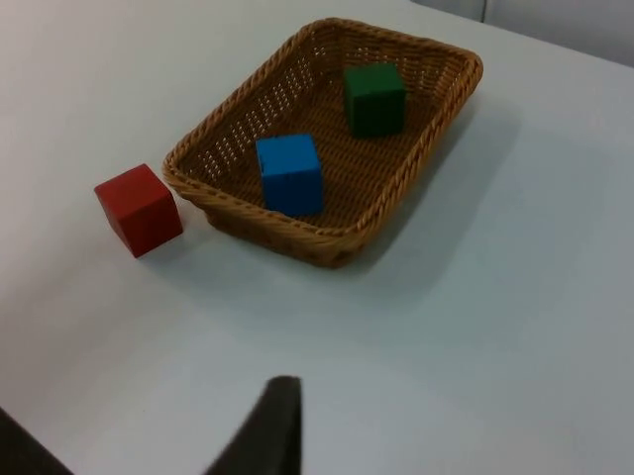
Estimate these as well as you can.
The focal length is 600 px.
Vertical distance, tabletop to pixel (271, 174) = 0.063m
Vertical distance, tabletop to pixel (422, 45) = 0.063m
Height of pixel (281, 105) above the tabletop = 0.028m
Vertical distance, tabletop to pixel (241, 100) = 0.062m
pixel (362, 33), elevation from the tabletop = 0.061m
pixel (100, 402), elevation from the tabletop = 0.000m
